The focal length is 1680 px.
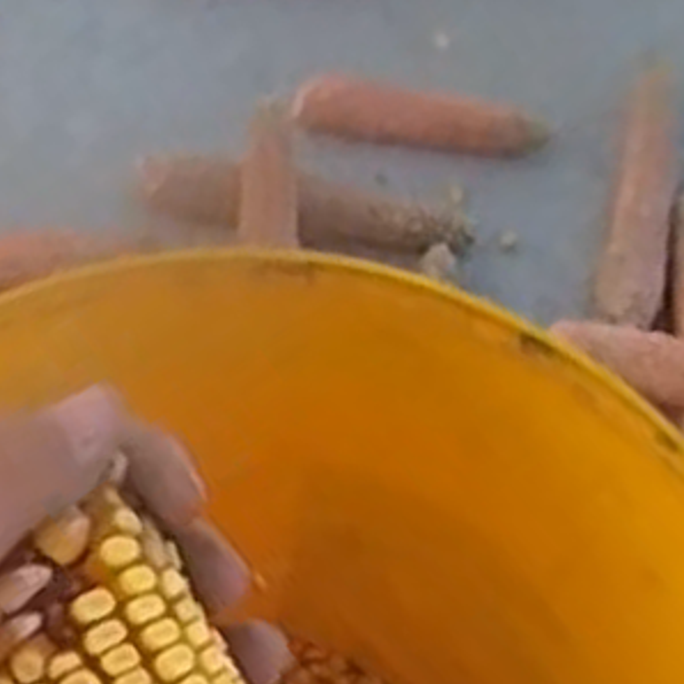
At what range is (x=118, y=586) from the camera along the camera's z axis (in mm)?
296

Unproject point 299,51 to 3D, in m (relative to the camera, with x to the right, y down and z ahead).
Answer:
(-0.024, -0.161, 0.926)

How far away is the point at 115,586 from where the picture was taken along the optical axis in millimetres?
296

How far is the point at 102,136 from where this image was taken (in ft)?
2.90

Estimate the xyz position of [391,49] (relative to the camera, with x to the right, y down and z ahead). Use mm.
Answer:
(28, -164, 935)

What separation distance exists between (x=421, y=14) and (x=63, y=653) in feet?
2.31

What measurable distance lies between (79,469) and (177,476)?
2.2 cm

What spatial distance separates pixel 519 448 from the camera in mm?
509

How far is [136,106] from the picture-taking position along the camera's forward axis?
35.32 inches

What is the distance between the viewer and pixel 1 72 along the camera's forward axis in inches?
35.26

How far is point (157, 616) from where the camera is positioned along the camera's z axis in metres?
0.30

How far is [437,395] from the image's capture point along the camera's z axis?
506 mm

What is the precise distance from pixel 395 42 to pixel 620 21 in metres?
0.14

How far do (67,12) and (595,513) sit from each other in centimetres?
52.6

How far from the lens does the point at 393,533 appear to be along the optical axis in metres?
0.59

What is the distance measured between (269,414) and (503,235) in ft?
1.22

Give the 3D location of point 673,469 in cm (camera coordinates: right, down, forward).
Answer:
(9.1, 3.5, 46.6)

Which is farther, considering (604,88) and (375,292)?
(604,88)

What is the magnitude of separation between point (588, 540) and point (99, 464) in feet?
0.82

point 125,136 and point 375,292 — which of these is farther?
point 125,136
